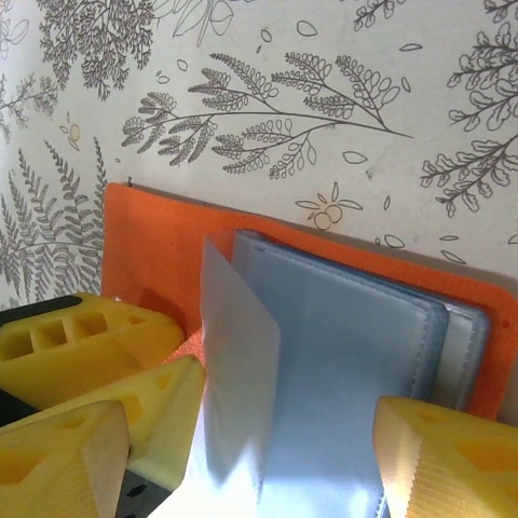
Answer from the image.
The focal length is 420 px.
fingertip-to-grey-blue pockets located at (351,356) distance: 0.031 meters
